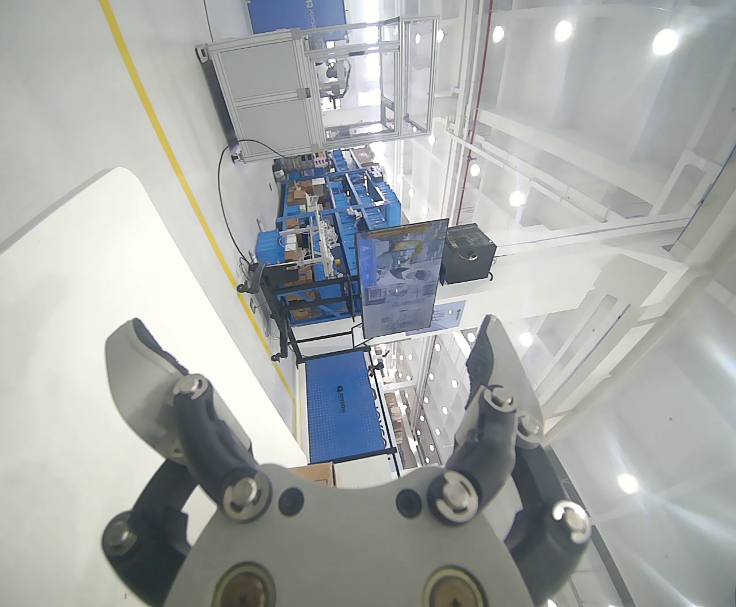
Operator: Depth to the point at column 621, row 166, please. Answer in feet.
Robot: Its depth is about 10.5 ft.
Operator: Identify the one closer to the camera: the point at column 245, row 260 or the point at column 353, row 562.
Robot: The point at column 353, row 562 is closer to the camera.
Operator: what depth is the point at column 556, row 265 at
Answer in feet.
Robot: Close to 12.6 ft.
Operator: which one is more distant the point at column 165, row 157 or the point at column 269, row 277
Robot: The point at column 269, row 277 lies farther out.
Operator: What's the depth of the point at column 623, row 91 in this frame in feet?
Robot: Its depth is about 9.7 ft.
